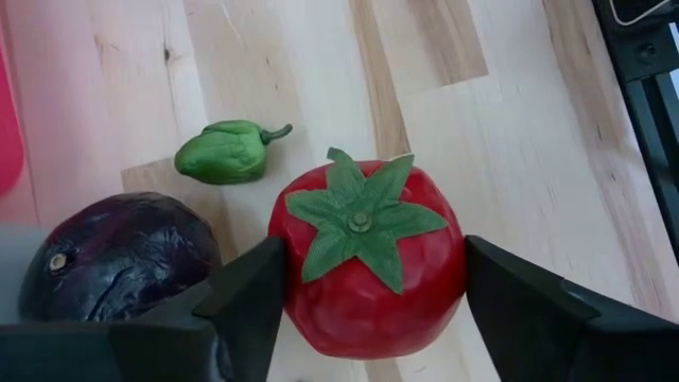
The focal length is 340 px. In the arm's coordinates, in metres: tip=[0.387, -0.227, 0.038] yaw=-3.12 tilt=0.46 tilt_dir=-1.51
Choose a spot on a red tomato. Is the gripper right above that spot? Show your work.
Red tomato: pixel (359, 322)
Where the gripper would land: (374, 254)
Offset right in the picture ≈ -0.005 m
Offset up in the picture ≈ -0.016 m
Picture right, in the arm's axes = (cos(yaw), sin(yaw)) = (cos(-3.12), sin(-3.12)) = (-1.000, -0.022)
Picture up, in the arm's axes = (-sin(yaw), cos(yaw)) = (0.022, -1.000)
Move = offset right * picture right + offset up * picture up = -0.005 * (-1.000, -0.022) + (-0.016) * (0.022, -1.000) = (0.005, 0.016) m
Target = tip + move = (0.387, -0.227) + (0.005, 0.016) = (0.392, -0.211) m
Length of the move = sqrt(0.005^2 + 0.016^2) = 0.017 m
Lined up (within 0.02 m)? 0.017 < 0.02, so yes
